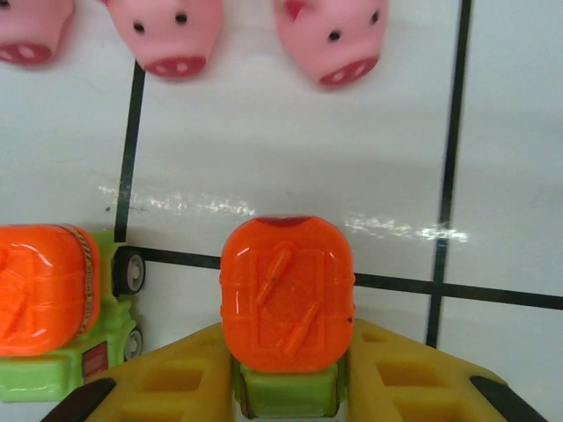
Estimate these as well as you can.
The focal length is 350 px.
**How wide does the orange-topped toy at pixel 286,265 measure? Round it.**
1 inch

